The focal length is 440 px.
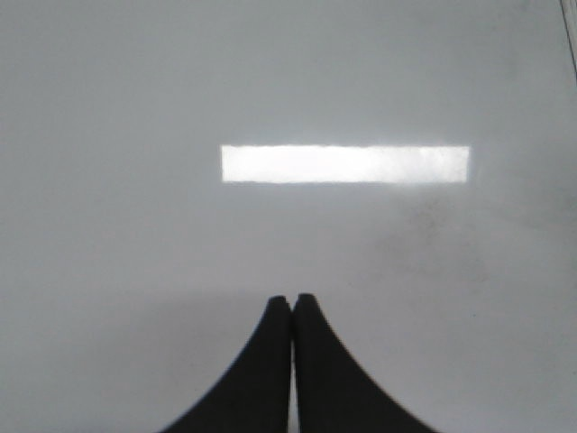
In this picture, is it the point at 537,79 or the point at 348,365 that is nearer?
the point at 348,365

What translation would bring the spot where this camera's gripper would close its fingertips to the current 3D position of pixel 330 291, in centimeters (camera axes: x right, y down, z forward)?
(1.6, 0.4, 7.0)

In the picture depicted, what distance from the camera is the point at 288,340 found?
0.089 metres

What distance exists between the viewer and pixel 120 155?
0.211 metres

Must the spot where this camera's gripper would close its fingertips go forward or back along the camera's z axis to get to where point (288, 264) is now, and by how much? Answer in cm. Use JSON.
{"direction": "forward", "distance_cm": 7.4}

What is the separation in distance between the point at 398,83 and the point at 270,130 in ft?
0.230

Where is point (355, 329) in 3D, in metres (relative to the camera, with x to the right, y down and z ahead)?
(0.026, 0.050, 0.182)

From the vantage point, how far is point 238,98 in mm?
222

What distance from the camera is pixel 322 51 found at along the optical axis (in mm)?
233

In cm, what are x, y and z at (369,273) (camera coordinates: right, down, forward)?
(3.3, 2.9, 19.0)

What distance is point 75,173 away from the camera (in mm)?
208

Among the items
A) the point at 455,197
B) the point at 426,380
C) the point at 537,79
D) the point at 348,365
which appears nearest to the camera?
the point at 348,365

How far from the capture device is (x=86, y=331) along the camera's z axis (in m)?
0.182

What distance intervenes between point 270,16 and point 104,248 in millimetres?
149

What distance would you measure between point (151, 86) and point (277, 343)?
0.584 ft

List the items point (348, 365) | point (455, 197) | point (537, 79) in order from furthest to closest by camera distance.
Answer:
point (537, 79)
point (455, 197)
point (348, 365)

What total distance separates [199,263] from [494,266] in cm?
12.7

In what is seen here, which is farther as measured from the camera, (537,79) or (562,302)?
(537,79)

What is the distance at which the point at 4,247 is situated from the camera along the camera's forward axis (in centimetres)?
19.5

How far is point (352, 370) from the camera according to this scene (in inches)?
3.07

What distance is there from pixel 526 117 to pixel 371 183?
0.085m

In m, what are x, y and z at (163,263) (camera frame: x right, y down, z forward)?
(-0.056, 0.025, 0.192)

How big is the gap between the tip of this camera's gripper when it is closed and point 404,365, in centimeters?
8.1

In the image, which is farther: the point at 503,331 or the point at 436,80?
the point at 436,80

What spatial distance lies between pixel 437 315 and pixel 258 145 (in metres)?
0.111

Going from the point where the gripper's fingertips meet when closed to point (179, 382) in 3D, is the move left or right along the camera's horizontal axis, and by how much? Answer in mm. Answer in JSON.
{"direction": "left", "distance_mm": 45}

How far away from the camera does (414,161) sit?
0.685ft
